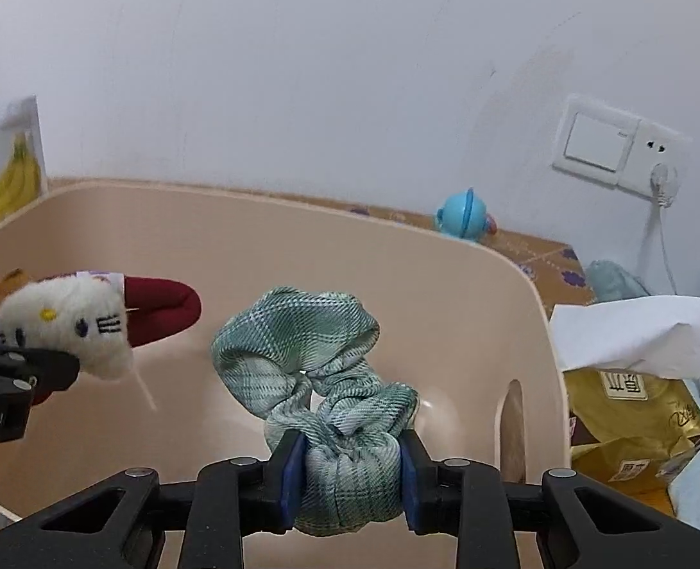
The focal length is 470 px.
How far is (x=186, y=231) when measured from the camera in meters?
0.28

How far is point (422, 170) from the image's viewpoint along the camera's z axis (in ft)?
1.71

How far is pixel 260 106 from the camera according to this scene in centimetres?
49.7

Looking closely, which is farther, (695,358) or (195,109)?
(195,109)

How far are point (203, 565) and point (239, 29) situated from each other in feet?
1.67

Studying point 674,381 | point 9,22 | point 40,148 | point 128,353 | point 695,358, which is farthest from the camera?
point 9,22

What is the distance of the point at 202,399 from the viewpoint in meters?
0.29

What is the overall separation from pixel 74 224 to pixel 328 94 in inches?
12.01

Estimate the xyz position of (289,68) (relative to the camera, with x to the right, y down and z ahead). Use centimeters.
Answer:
(-6.3, -23.0, 47.1)

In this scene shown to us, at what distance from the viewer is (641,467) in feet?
0.74

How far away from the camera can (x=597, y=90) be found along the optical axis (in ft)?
1.45

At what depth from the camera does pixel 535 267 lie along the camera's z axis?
479 millimetres

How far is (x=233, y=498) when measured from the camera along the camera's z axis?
0.08 m

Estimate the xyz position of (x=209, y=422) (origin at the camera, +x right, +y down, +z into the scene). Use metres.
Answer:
(-0.087, 0.083, 0.278)

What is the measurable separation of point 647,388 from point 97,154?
0.63 m

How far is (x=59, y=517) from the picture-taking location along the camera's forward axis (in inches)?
2.56

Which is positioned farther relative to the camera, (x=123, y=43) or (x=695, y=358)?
(x=123, y=43)

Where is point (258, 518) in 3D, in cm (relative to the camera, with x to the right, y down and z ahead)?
(-1.8, 4.6, 8.5)

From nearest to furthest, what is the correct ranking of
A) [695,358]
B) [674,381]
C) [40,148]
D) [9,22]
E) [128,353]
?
[128,353]
[695,358]
[674,381]
[40,148]
[9,22]

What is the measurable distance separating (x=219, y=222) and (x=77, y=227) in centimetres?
10.2

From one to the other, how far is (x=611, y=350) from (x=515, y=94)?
32.7 centimetres

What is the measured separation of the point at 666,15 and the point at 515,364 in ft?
1.48

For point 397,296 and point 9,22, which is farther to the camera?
point 9,22
